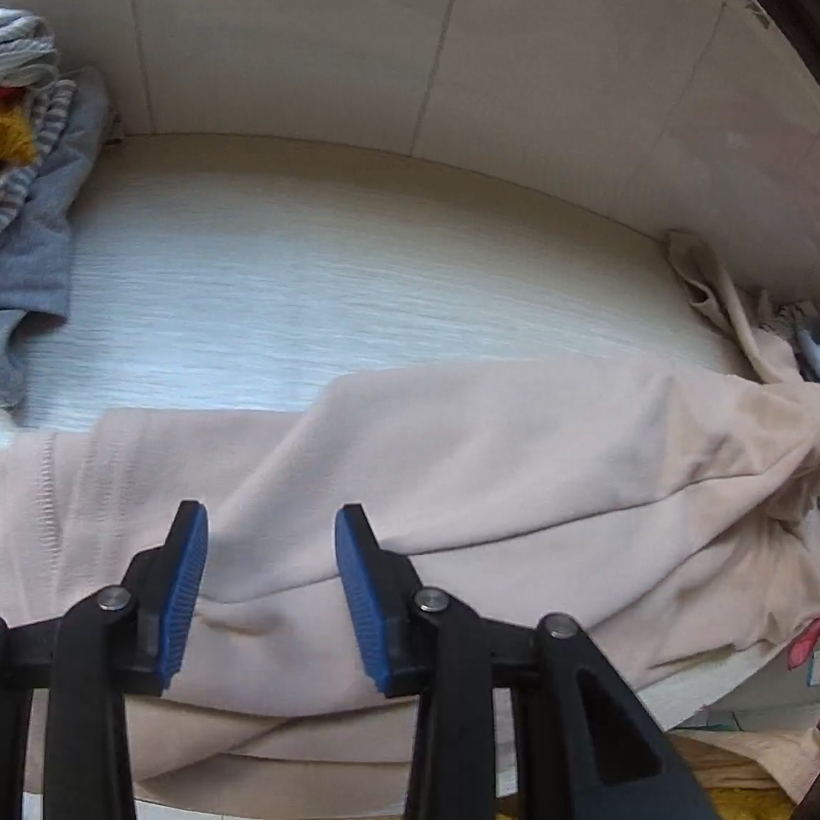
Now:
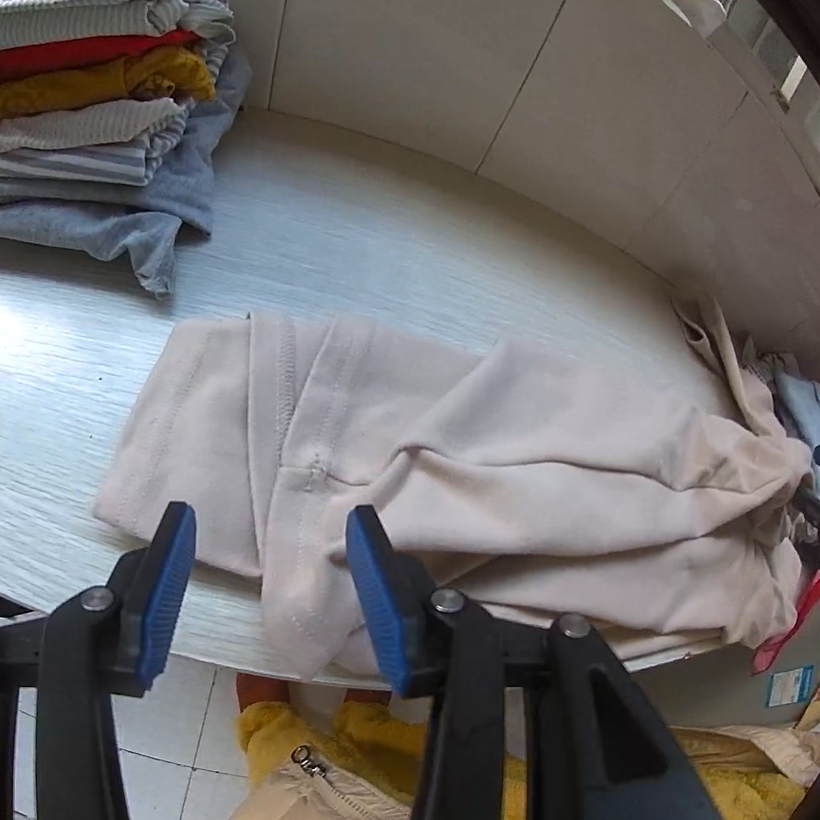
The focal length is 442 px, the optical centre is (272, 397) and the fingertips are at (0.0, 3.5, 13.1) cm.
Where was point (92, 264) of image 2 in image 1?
out of view
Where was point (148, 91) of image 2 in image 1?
out of view
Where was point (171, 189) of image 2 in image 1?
[9, 277]
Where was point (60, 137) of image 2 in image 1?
out of view
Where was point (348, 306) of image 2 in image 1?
[220, 379]
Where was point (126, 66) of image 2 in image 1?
out of view
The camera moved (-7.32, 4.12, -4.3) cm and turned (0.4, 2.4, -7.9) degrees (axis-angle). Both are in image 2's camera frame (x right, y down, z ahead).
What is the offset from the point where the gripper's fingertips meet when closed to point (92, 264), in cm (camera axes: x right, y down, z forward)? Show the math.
Same point in image 1: out of view, so can't triangulate
Estimated depth ≈ 23.1 cm
Right of the camera ≈ -10.4 cm
Down from the camera ≈ -7.7 cm
Offset = (right, down, depth) − fingertips = (-10.4, -7.7, 23.1) − (0.0, 3.5, 13.1) = (-10.4, -11.2, 10.0) cm
Between the fingers? no
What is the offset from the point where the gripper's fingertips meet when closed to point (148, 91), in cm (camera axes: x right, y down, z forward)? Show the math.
Same point in image 1: out of view, so can't triangulate
Estimated depth ≈ 19.7 cm
Right of the camera ≈ -6.9 cm
Down from the camera ≈ -17.2 cm
Offset = (right, down, depth) − fingertips = (-6.9, -17.2, 19.7) − (0.0, 3.5, 13.1) = (-6.9, -20.7, 6.6) cm
Between the fingers? no
